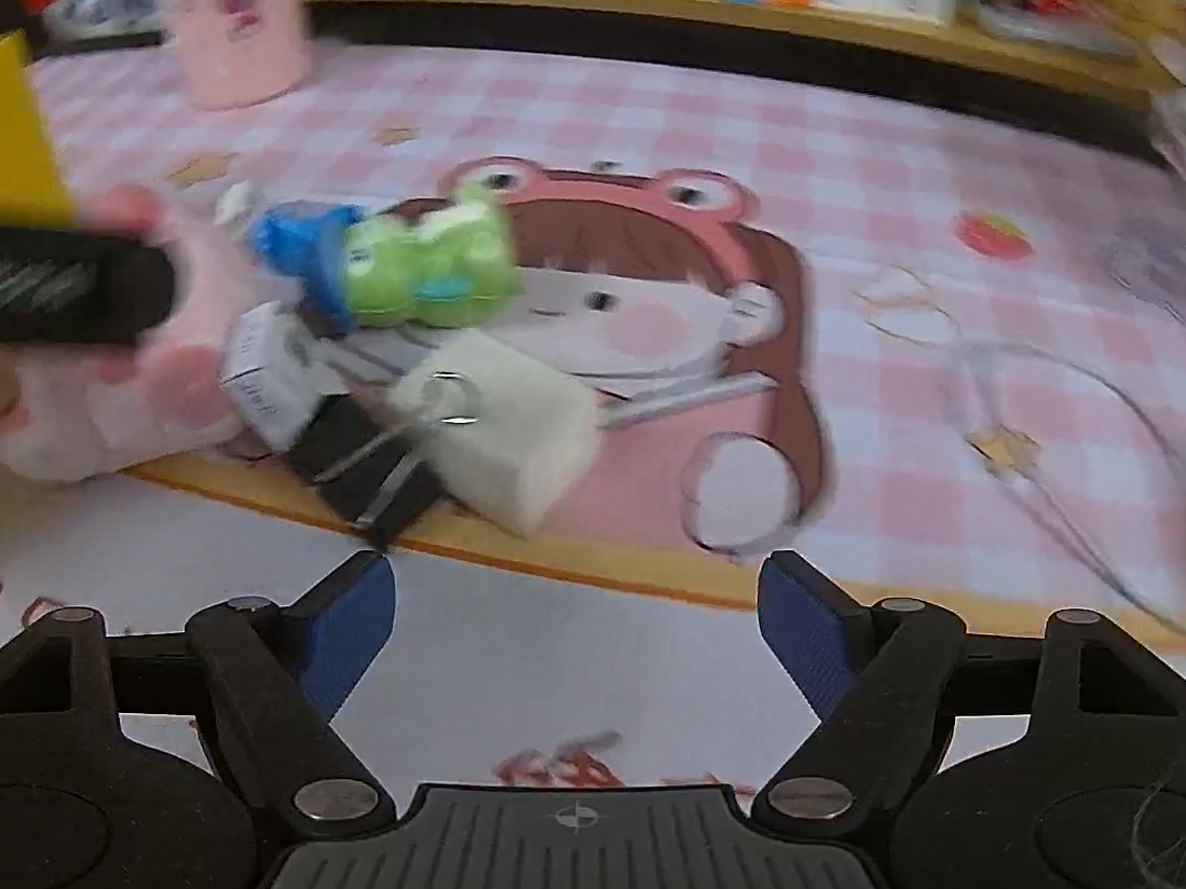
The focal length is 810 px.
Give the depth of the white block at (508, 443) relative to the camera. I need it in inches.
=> 8.6 inches.
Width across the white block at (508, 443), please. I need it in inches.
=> 2.2 inches.
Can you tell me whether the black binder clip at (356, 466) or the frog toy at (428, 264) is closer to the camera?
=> The black binder clip.
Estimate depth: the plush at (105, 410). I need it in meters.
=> 0.204 meters.
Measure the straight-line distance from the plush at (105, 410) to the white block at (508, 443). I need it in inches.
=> 4.6 inches.
